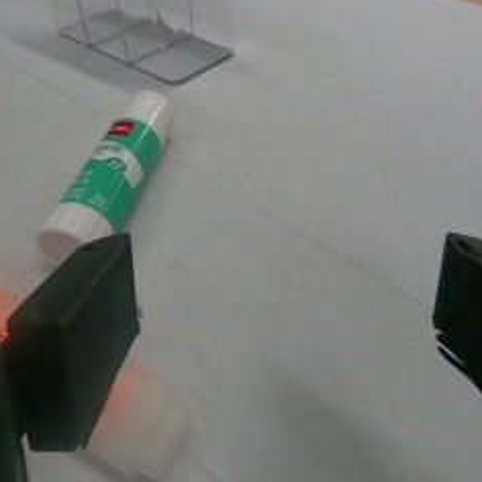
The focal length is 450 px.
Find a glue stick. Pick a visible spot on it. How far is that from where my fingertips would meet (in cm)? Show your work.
Where the fingertips would meet: pixel (281, 262), depth ≈ 11.2 cm
Glue stick: pixel (88, 215), depth ≈ 16.3 cm
Forward = object depth - fingertip depth = 16.3 - 11.2 = 5.1 cm
Right of the fingertips ≈ -6.7 cm
Down from the fingertips ≈ -1.4 cm
Distance = √(forward² + right² + down²) = √(5.1² + (-6.7)² + (-1.4)²) = 8.5 cm
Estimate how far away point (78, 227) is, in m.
0.16
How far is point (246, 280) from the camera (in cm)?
17.3
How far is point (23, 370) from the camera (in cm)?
6.6
